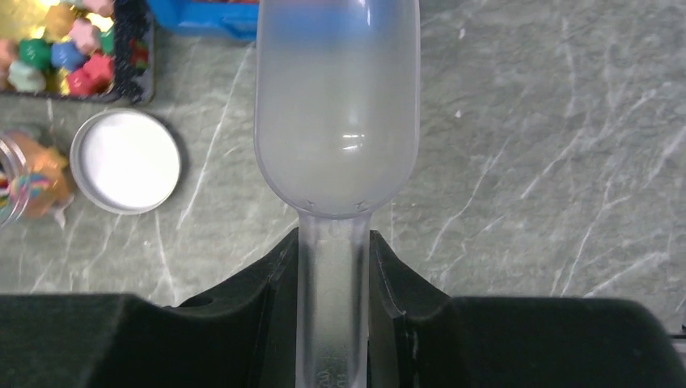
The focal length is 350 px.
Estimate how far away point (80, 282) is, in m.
0.309
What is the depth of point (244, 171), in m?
0.302
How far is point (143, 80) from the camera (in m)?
0.268
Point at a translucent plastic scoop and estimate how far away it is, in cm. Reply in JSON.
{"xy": [336, 113], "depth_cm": 12.1}
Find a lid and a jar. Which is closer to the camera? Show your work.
Lid: at (124, 157), depth ≈ 29.2 cm
Jar: at (36, 193), depth ≈ 26.3 cm
Depths: 26.3 < 29.2
Closer: jar
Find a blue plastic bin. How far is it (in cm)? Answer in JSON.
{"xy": [193, 18], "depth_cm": 22.7}
